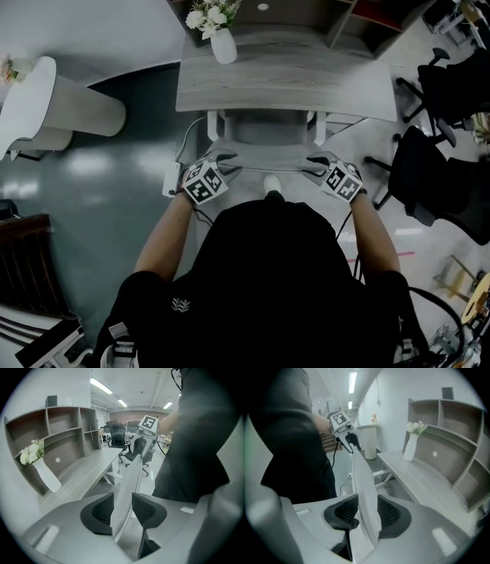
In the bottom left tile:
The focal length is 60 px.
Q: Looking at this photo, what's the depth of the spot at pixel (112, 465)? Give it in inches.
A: 26.0
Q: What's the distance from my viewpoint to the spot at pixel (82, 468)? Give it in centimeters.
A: 46.2
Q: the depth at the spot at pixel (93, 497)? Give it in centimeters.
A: 8.0
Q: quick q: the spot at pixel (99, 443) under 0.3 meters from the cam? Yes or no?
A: No.
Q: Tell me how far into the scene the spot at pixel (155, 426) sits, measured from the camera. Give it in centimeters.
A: 19.9
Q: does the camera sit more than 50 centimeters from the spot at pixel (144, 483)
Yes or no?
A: Yes.
